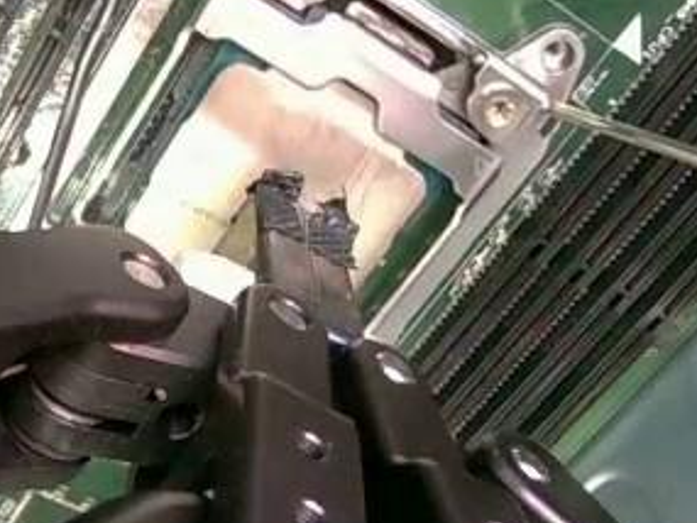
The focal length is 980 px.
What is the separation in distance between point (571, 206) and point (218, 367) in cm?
9.6

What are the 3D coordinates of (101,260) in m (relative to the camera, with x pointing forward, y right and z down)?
(0.109, -0.028, 0.000)

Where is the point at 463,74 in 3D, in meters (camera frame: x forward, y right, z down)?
(0.172, 0.019, -0.032)

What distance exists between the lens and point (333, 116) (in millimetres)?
167

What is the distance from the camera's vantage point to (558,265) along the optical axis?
192 mm

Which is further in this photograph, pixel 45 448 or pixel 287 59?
pixel 287 59

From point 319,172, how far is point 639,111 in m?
0.057

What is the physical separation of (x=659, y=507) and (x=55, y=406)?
0.434 feet

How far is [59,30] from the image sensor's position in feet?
0.518

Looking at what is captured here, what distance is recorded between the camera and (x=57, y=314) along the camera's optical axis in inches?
3.75

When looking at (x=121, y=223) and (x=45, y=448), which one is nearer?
(x=45, y=448)

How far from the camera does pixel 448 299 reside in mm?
193

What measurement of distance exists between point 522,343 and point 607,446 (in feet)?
0.106

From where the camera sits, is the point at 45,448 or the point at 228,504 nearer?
the point at 228,504

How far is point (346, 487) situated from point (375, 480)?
0.73 inches

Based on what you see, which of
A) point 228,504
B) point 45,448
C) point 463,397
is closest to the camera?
point 228,504

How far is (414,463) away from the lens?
10.4cm

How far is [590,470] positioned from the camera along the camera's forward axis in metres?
0.212

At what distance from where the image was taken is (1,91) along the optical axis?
160mm

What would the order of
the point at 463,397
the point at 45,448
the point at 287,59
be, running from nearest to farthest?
1. the point at 45,448
2. the point at 287,59
3. the point at 463,397

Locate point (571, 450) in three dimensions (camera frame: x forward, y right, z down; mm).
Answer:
(214, 47, 41)

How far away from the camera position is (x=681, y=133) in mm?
183
